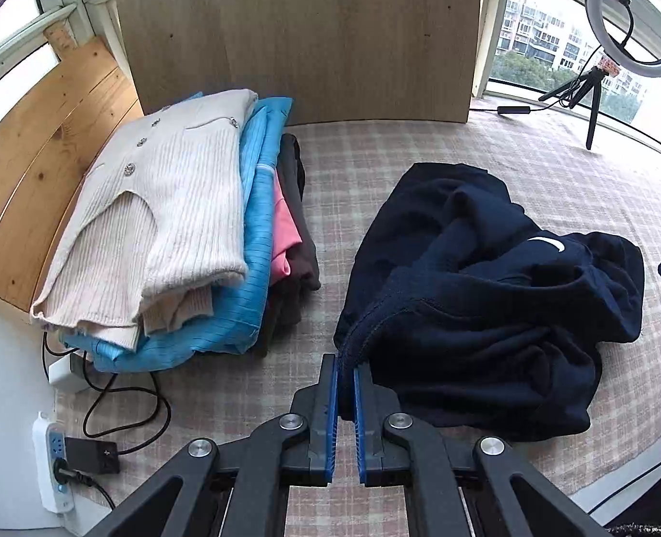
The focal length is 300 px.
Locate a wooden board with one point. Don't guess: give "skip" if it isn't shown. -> 302,36
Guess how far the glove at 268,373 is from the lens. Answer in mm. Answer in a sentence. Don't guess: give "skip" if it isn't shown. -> skip
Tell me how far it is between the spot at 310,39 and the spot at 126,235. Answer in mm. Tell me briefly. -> 376 mm
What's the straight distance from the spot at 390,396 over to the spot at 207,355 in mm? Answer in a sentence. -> I'd say 239 mm.
